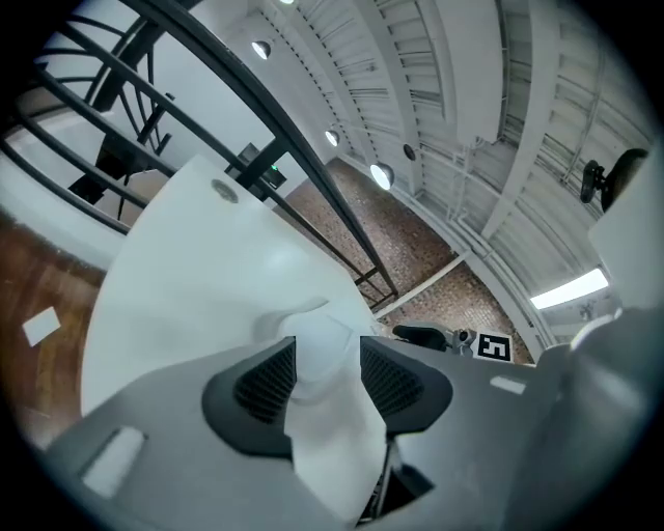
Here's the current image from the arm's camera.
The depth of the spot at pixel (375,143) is 12.2 feet.
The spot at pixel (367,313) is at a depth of 2.1 feet.
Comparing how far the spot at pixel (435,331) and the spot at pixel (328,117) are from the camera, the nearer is the spot at pixel (435,331).
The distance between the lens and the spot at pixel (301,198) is 18.8 feet.
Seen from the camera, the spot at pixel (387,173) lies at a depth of 7.5 feet.
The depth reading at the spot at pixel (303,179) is 18.6 feet.
